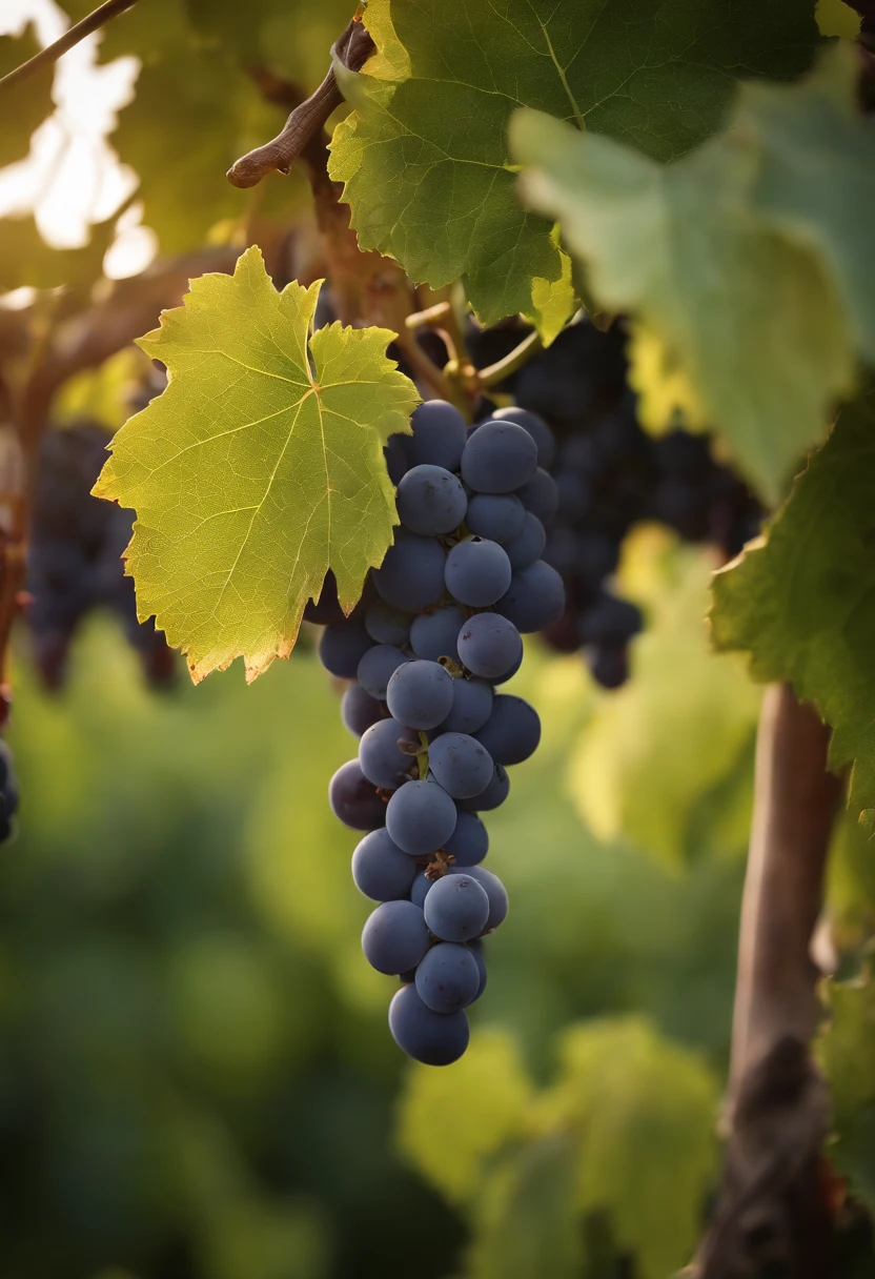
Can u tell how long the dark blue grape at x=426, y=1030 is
18 mm
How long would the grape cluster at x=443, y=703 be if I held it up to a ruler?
134 mm
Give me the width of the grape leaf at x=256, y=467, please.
82 mm
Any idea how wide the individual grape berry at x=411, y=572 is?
16 mm
